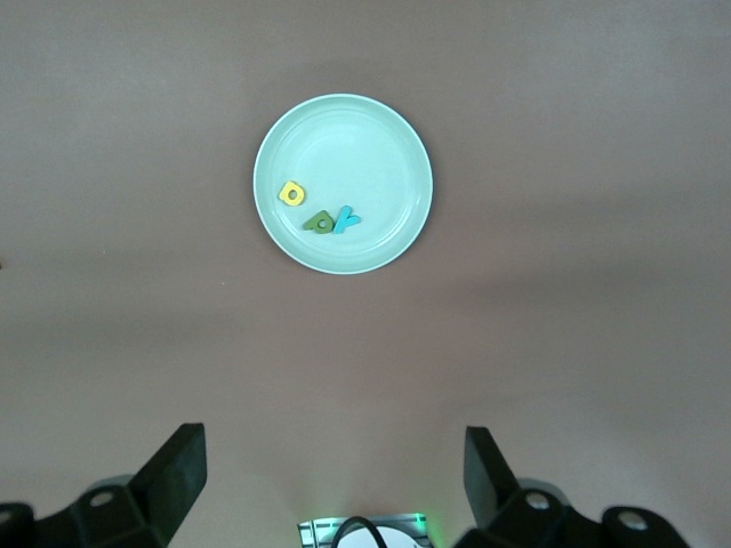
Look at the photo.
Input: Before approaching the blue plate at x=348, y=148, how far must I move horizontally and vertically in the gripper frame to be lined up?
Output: Left 8 mm, up 162 mm.
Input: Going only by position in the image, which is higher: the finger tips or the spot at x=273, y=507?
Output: The finger tips.
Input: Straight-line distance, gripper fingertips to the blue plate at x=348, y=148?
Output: ~386 mm.
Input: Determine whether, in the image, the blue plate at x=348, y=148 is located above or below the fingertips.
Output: Above.
